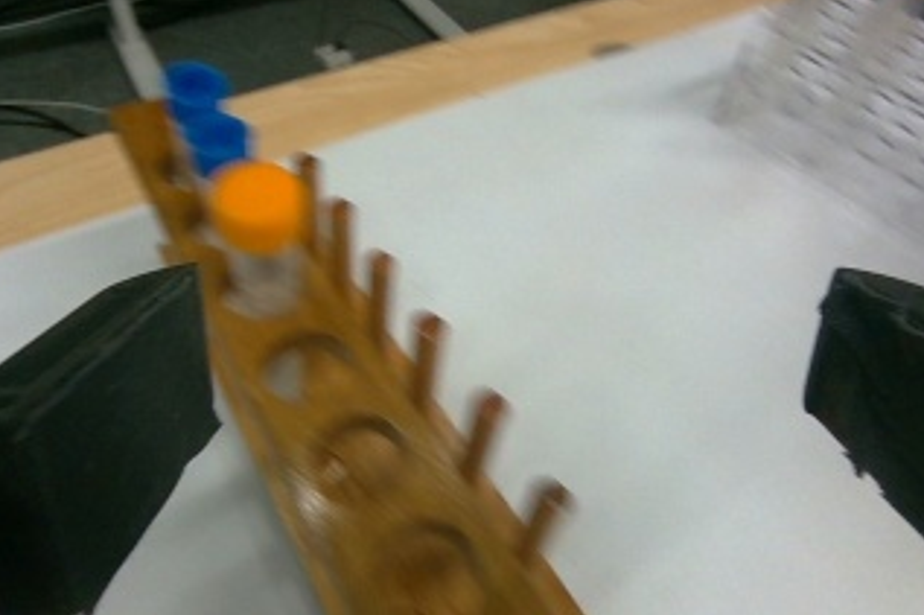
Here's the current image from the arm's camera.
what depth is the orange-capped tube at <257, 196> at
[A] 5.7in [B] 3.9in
[A] 5.7in
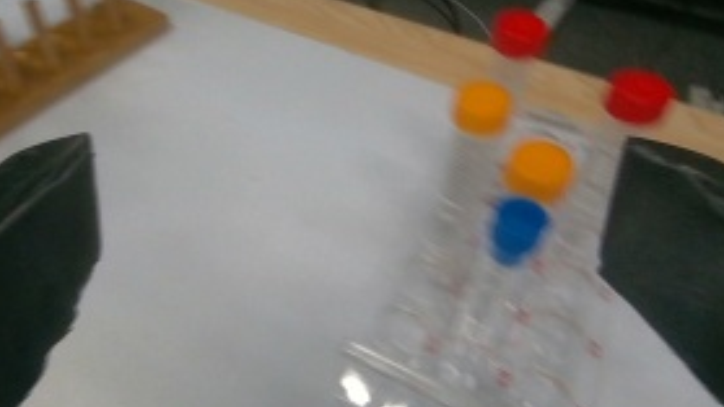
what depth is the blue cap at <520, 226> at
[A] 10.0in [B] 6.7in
[B] 6.7in
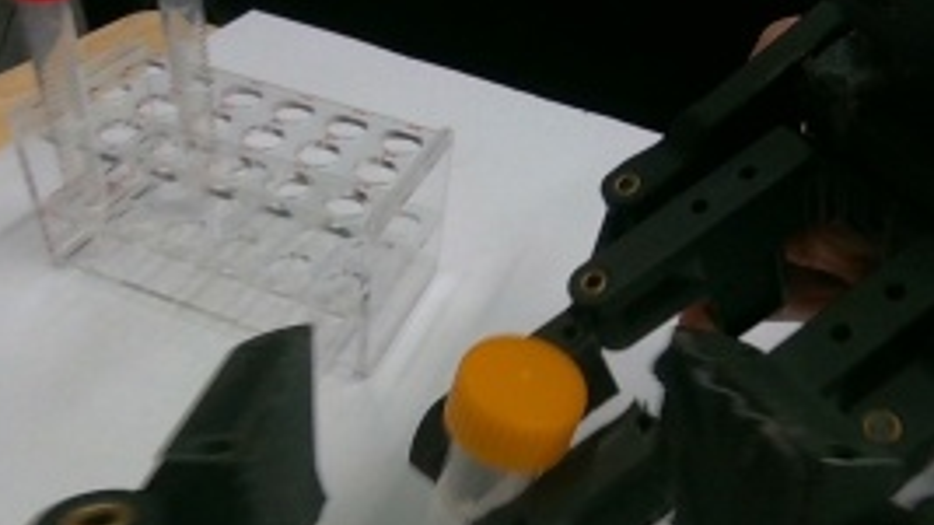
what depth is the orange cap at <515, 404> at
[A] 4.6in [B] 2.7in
[A] 4.6in
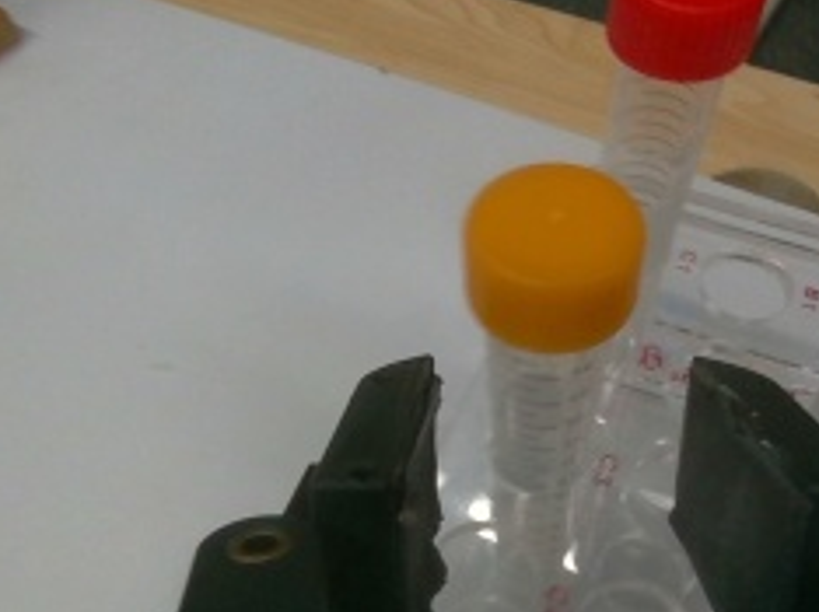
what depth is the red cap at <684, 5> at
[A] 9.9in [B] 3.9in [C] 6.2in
[B] 3.9in
